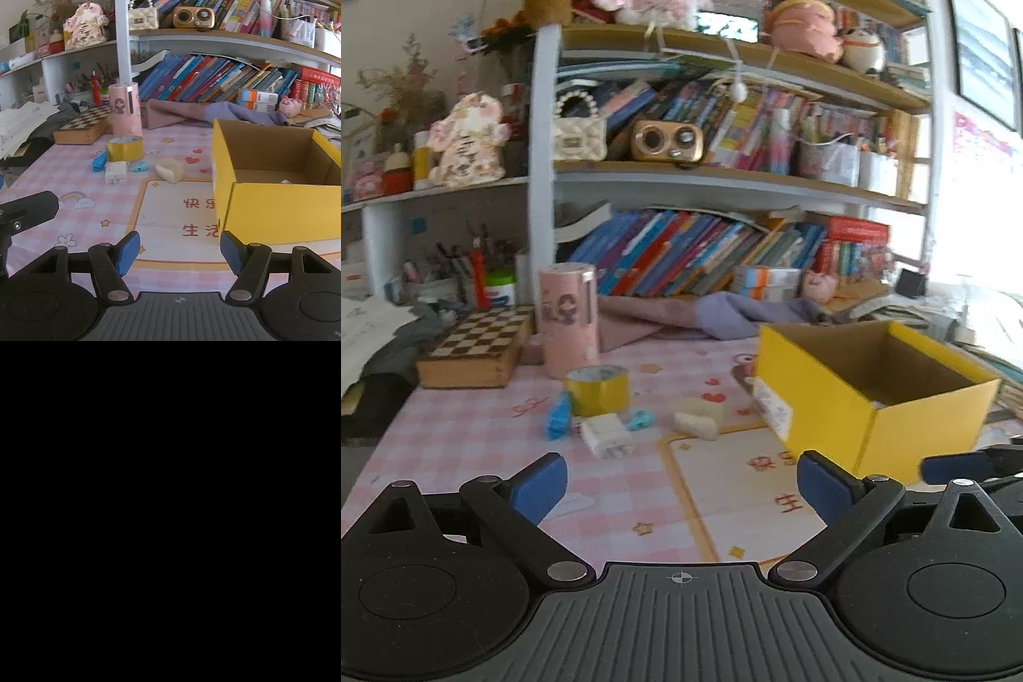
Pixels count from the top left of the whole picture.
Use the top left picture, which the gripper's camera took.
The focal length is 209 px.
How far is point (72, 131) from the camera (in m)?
0.562
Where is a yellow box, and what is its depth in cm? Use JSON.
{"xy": [292, 206], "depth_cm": 24.5}
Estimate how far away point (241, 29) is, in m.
0.584
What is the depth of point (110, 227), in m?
0.333
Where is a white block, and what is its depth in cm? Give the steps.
Pixel: (170, 170)
Endpoints: (155, 162), (183, 176)
Apparent size = √((183 - 155)² + (176 - 162)²) = 31 px
Actual size ≈ 6.6 cm
Depth = focal length · actual size / apparent size = 209 · 6.6 / 31 = 44.5 cm
